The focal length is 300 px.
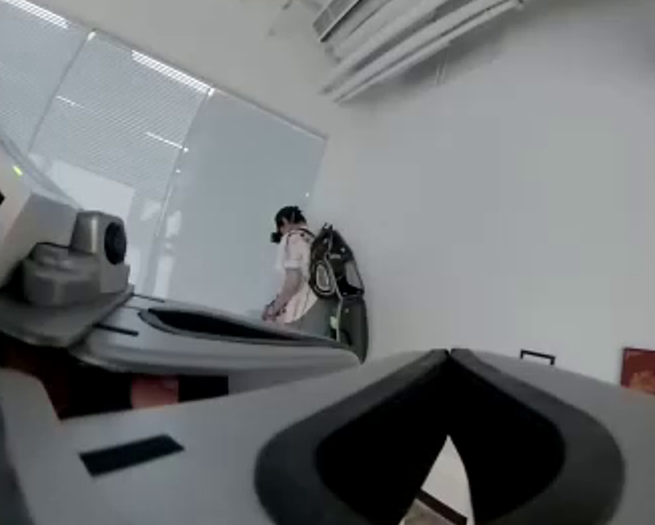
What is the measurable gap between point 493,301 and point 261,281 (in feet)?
6.502

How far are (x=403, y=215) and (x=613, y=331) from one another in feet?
4.750

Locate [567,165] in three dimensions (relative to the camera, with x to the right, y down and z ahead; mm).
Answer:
(998, -399, 952)

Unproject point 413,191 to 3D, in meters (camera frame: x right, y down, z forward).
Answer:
(0.553, -0.469, 1.919)

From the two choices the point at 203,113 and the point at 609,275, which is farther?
the point at 203,113

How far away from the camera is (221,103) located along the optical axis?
246.0 cm

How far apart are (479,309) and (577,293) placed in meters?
0.488

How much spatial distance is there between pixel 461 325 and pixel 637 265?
2.836 feet

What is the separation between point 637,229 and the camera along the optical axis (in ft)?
2.221

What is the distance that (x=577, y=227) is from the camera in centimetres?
89.8

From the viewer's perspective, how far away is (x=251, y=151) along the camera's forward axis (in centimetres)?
260.6

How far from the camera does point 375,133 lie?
2.594 metres

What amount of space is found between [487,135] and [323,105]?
1837mm

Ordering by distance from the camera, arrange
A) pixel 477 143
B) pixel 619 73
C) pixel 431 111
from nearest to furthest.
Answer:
pixel 619 73
pixel 477 143
pixel 431 111

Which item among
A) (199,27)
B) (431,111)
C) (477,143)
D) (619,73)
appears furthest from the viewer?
(199,27)

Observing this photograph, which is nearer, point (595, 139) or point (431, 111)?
point (595, 139)

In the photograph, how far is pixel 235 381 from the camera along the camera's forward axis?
0.100m

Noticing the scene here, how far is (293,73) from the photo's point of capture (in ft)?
8.580

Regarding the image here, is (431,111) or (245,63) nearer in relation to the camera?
(431,111)

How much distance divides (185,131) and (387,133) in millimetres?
1671

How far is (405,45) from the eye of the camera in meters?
1.747

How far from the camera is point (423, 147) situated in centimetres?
191.0

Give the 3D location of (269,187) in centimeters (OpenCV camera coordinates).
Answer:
(-51.9, -63.1, 269.5)
